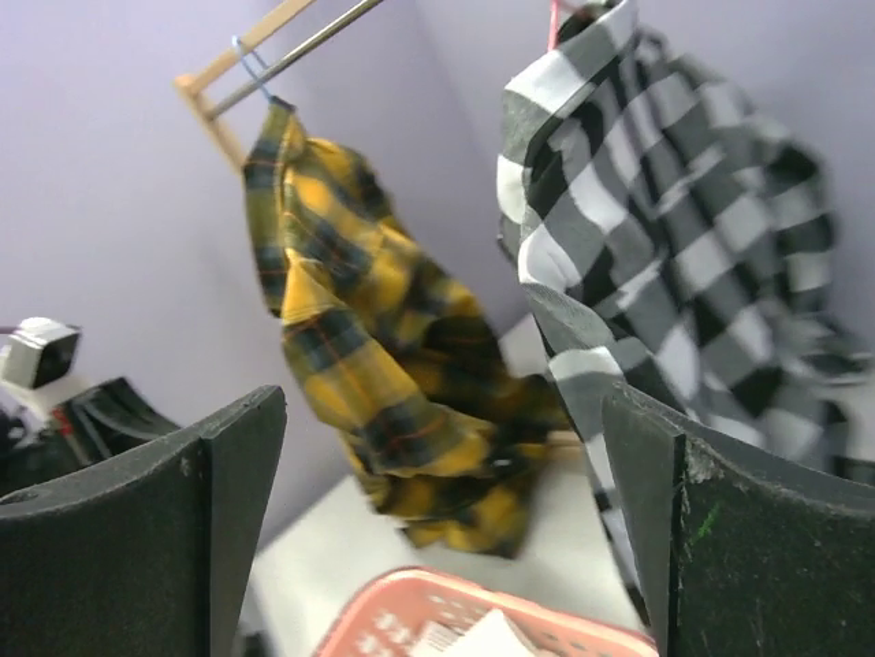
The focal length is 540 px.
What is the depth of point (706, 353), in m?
0.454
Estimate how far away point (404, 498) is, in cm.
65.7
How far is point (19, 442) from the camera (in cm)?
42.7
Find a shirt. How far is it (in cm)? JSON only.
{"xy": [420, 342], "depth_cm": 55.5}
